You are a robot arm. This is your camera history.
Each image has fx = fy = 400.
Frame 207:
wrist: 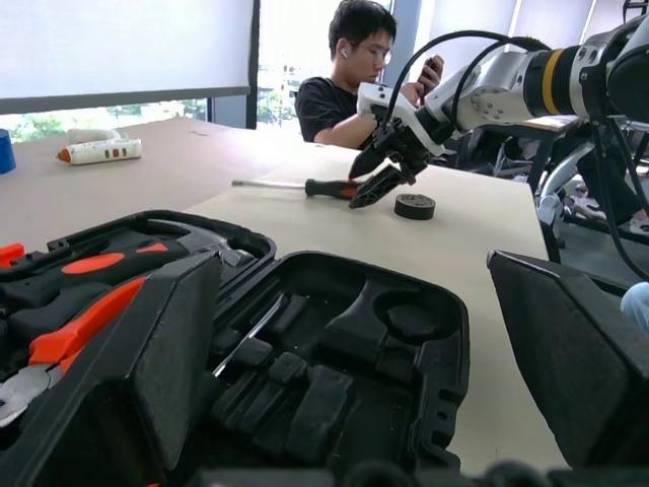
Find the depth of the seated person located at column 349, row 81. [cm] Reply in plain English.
As far as I can tell, the seated person located at column 349, row 81 is 119.4 cm from the camera.

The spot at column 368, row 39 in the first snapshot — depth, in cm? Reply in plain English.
The photo places the spot at column 368, row 39 in the first snapshot at a depth of 113.3 cm.

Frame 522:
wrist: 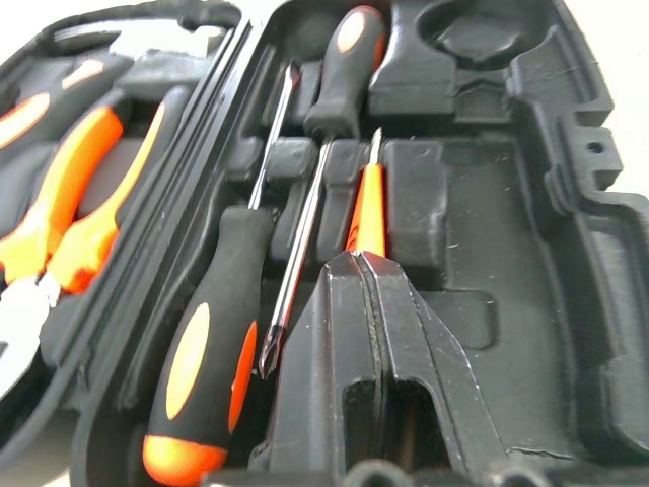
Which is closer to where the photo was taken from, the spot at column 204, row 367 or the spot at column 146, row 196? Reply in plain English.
Of the spot at column 146, row 196 and the spot at column 204, row 367, the one nearer the lens is the spot at column 204, row 367.

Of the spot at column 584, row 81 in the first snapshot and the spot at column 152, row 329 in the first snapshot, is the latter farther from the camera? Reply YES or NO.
NO

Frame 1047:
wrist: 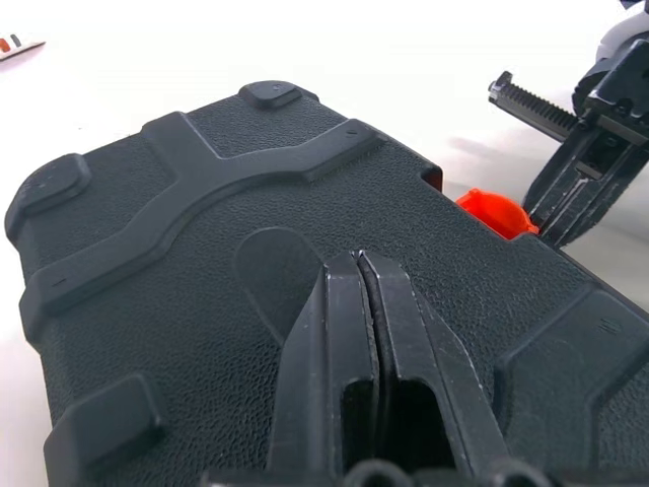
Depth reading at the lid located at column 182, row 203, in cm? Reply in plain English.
As far as I can tell, the lid located at column 182, row 203 is 12.0 cm from the camera.

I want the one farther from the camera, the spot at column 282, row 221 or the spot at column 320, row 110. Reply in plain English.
Of the spot at column 282, row 221 and the spot at column 320, row 110, the one sitting further away is the spot at column 320, row 110.

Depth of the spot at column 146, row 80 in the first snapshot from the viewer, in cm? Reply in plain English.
The spot at column 146, row 80 in the first snapshot lies at roughly 102.5 cm from the camera.

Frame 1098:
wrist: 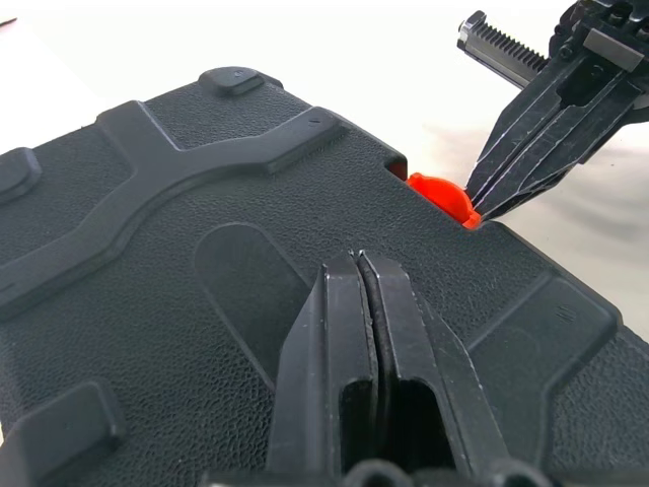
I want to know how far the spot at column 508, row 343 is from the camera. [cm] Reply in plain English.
The camera's distance to the spot at column 508, row 343 comes out to 10.0 cm.

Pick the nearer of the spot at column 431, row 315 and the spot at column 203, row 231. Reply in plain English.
Comparing the spot at column 431, row 315 with the spot at column 203, row 231, the nearer to the camera is the spot at column 431, row 315.

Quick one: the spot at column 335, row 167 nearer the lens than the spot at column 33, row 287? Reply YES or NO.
NO

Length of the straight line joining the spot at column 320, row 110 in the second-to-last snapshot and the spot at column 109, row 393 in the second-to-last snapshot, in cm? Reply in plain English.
The segment joining the spot at column 320, row 110 in the second-to-last snapshot and the spot at column 109, row 393 in the second-to-last snapshot has a length of 11.2 cm.

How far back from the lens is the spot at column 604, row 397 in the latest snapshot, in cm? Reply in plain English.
The spot at column 604, row 397 in the latest snapshot sits 9.2 cm from the camera.

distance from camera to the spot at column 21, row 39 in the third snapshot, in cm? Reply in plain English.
The spot at column 21, row 39 in the third snapshot lies at roughly 38.8 cm from the camera.

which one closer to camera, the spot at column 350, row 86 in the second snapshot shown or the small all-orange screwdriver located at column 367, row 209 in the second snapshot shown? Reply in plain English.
Weighing the spot at column 350, row 86 in the second snapshot shown against the small all-orange screwdriver located at column 367, row 209 in the second snapshot shown for camera distance, the nearer is the small all-orange screwdriver located at column 367, row 209 in the second snapshot shown.

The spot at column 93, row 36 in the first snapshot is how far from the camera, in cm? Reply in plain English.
The z-distance from the camera to the spot at column 93, row 36 in the first snapshot is 85.6 cm.

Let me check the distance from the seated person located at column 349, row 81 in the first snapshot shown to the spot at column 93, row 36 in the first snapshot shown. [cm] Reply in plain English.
From the seated person located at column 349, row 81 in the first snapshot shown to the spot at column 93, row 36 in the first snapshot shown it is 66.5 cm.

